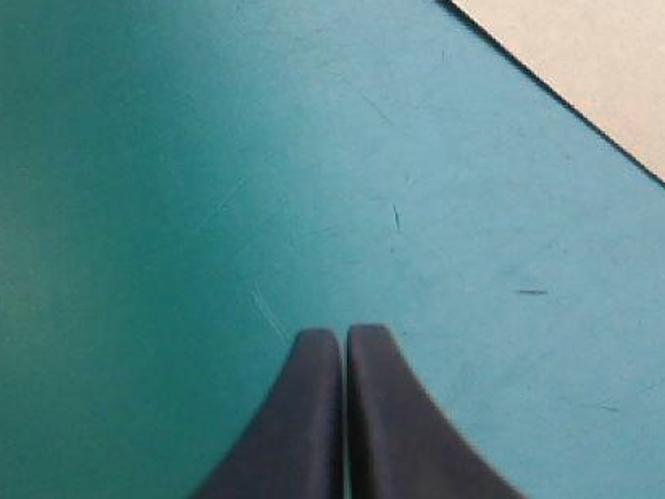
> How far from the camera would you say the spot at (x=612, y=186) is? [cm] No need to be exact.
28 cm.
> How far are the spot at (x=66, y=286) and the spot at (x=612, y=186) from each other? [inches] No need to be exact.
8 in.
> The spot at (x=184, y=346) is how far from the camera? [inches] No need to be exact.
11 in.
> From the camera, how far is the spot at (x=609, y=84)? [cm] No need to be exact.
29 cm.
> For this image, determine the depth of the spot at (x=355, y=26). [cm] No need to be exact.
31 cm.
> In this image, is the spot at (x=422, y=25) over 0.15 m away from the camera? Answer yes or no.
Yes.
